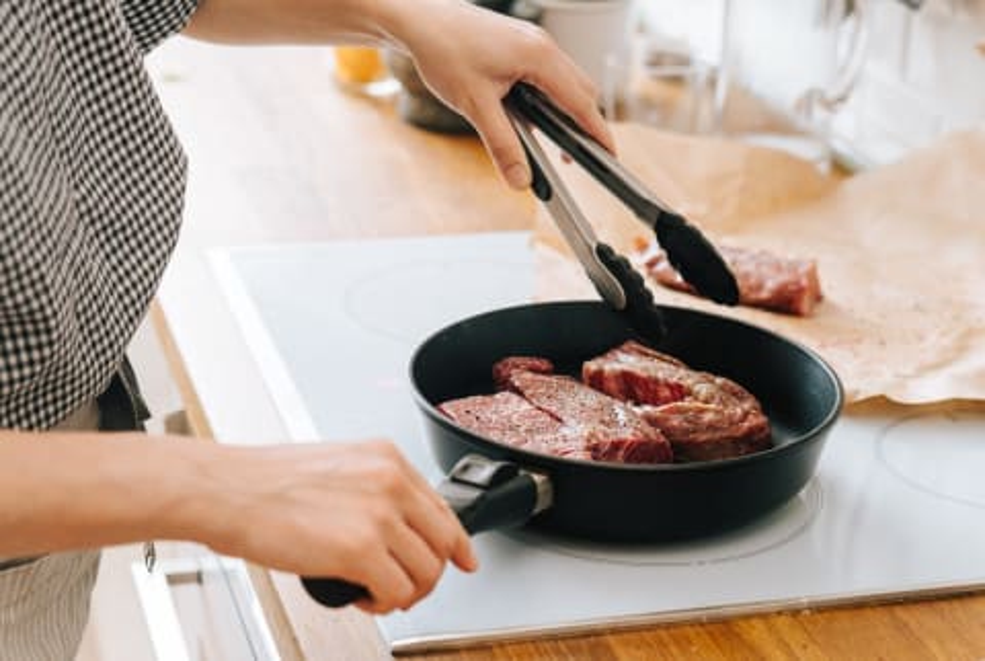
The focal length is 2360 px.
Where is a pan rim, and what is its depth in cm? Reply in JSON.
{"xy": [639, 469], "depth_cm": 143.5}
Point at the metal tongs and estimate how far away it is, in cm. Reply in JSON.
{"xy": [633, 198], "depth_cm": 156.2}
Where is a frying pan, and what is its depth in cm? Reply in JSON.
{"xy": [602, 483], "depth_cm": 144.6}
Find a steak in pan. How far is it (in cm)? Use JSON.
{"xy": [559, 417], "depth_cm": 155.7}
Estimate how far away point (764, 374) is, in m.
1.665
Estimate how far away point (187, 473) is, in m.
1.221
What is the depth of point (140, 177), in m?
1.436
